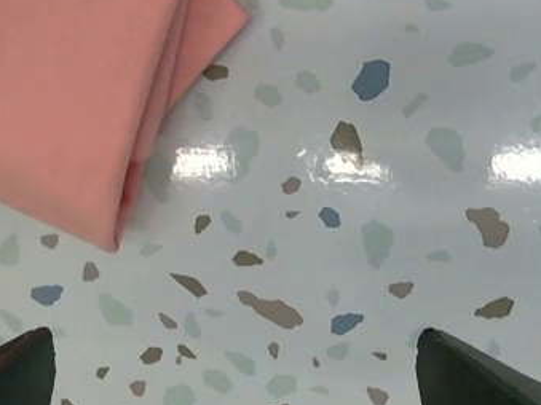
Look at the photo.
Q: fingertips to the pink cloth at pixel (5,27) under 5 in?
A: no
